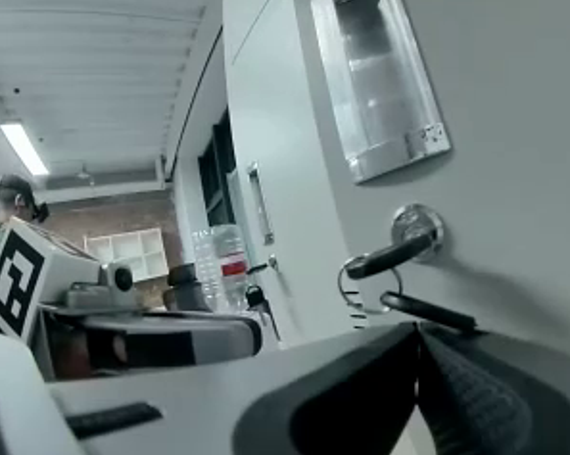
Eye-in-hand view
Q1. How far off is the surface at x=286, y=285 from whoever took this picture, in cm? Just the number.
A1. 37.3

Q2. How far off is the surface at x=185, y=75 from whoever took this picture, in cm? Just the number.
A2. 284.1

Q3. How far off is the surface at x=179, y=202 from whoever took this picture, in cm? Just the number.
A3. 426.4

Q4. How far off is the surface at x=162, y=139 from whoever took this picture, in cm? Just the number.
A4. 419.4

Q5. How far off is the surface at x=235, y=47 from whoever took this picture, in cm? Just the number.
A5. 43.2

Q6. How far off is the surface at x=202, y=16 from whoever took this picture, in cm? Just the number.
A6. 215.5

